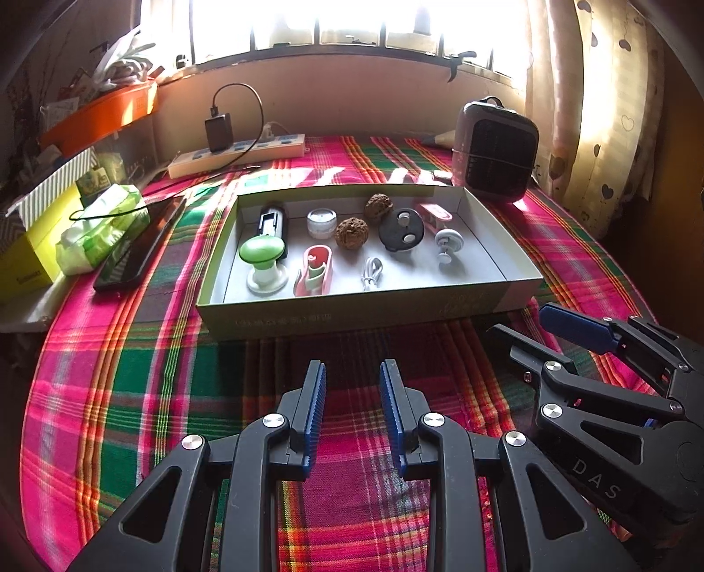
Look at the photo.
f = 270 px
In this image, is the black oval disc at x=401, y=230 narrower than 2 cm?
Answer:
Nope
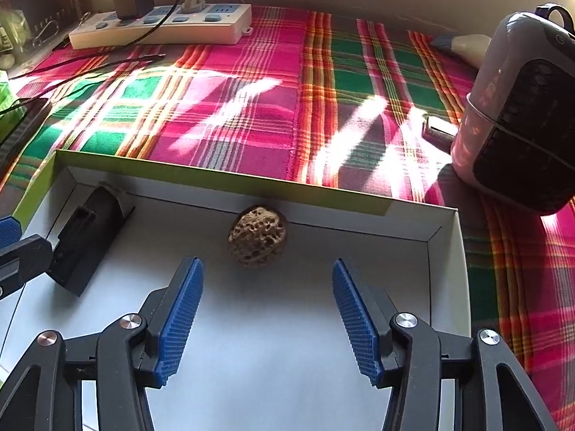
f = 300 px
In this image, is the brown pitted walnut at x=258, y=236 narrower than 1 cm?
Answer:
Nope
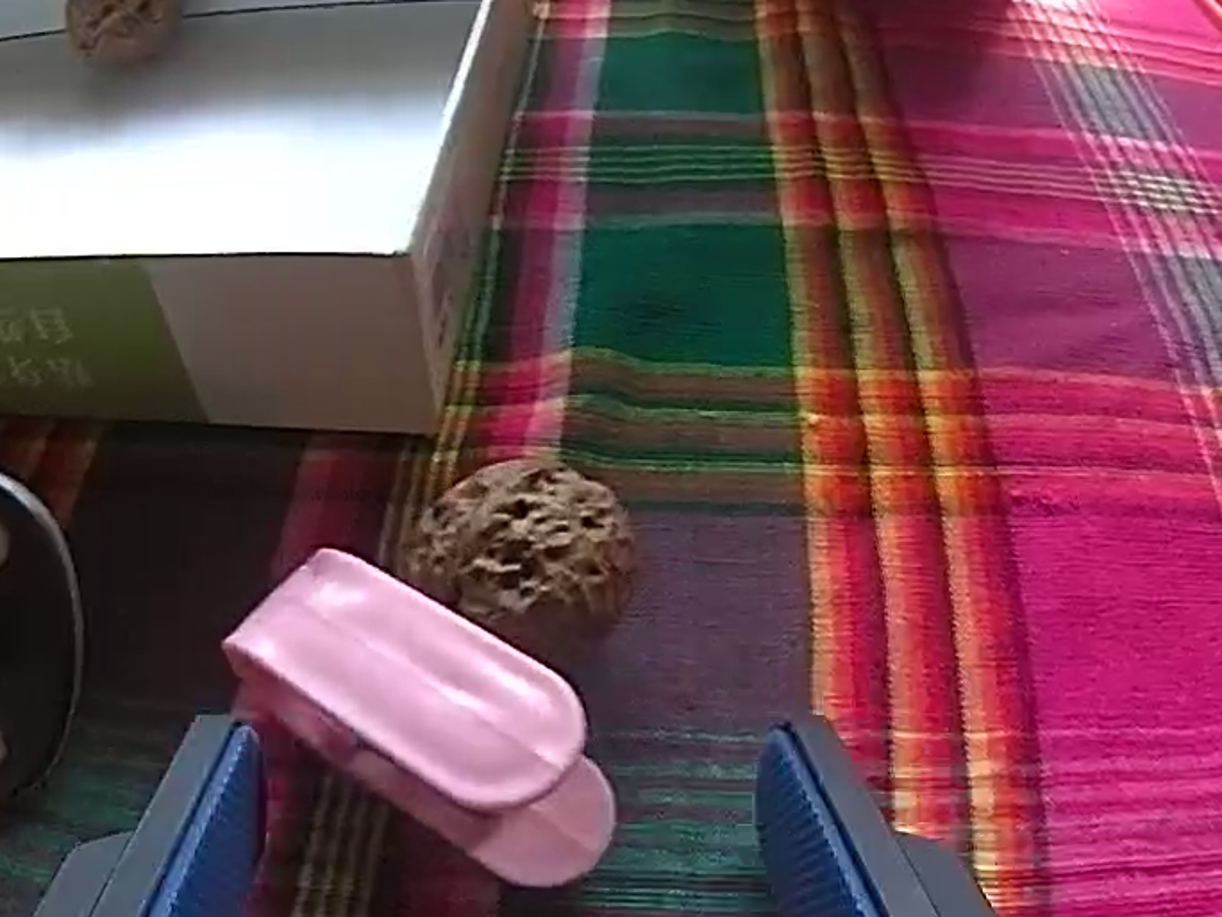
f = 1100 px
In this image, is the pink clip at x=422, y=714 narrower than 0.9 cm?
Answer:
Nope
